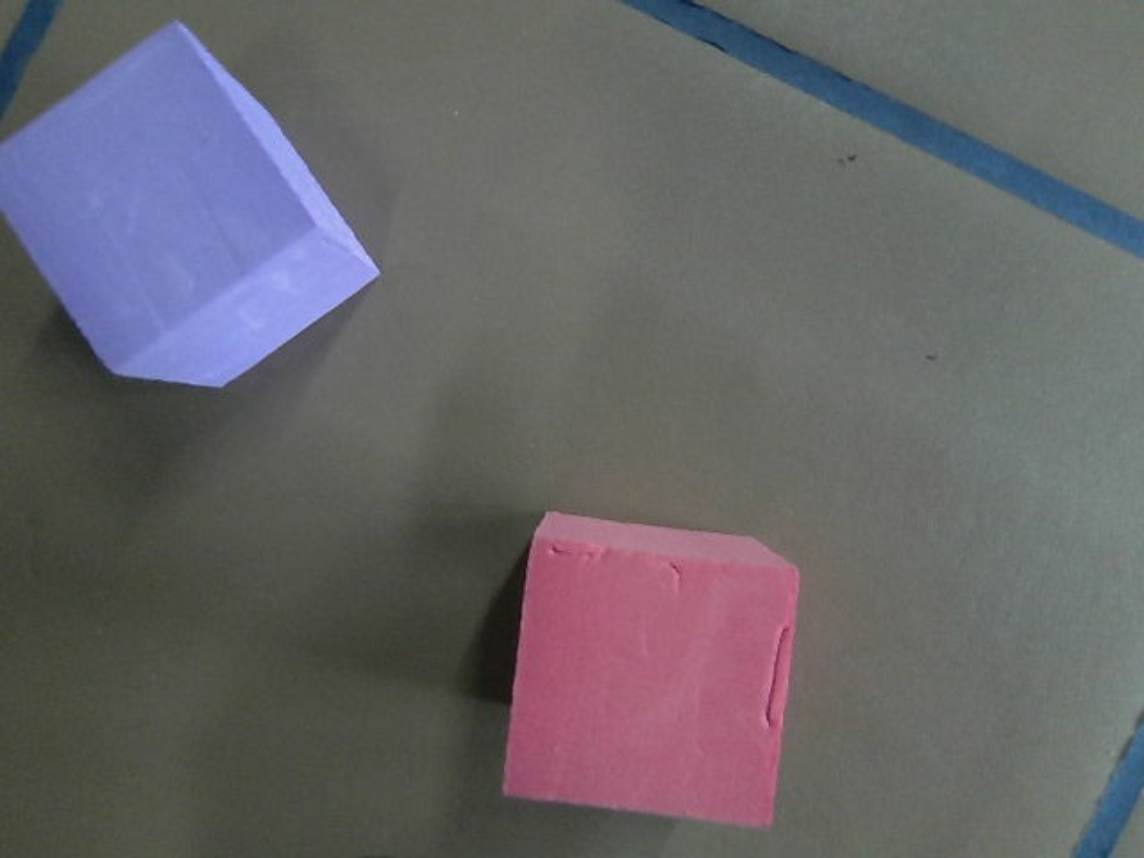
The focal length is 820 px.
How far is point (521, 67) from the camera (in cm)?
26.7
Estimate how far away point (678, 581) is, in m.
0.201
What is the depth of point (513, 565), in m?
0.266
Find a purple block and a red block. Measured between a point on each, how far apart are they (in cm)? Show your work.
Purple block: pixel (161, 201), depth: about 20.2 cm
Red block: pixel (649, 692), depth: about 19.9 cm
Gap in the image plane: about 16.9 cm
Depth gap = 20.2 - 19.9 = 0.3 cm
Straight-line distance = sqrt(gap in the image plane^2 + depth gap^2) = sqrt(16.9^2 + 0.3^2) = 16.9 cm
